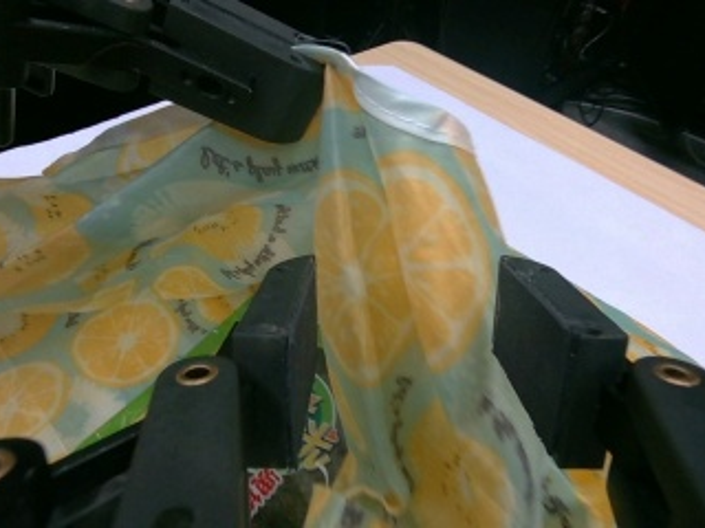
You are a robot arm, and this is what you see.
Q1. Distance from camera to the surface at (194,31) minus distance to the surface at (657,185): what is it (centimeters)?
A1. Depth difference is -28.4 centimeters.

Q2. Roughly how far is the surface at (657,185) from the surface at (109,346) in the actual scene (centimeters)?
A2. Straight line: 41.7 centimeters.

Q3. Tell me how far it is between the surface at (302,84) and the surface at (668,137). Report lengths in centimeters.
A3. Around 188.6 centimeters.

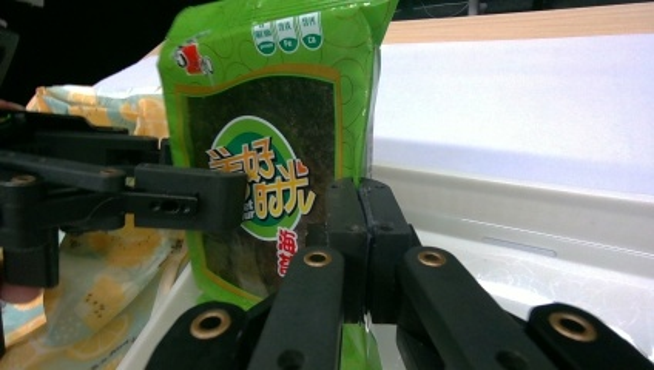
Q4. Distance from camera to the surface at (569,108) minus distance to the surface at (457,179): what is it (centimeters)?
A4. Depth difference is 5.1 centimeters.

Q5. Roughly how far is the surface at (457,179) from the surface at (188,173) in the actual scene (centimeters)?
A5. Straight line: 13.3 centimeters.

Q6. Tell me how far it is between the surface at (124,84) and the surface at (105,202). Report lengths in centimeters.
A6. Around 45.7 centimeters.

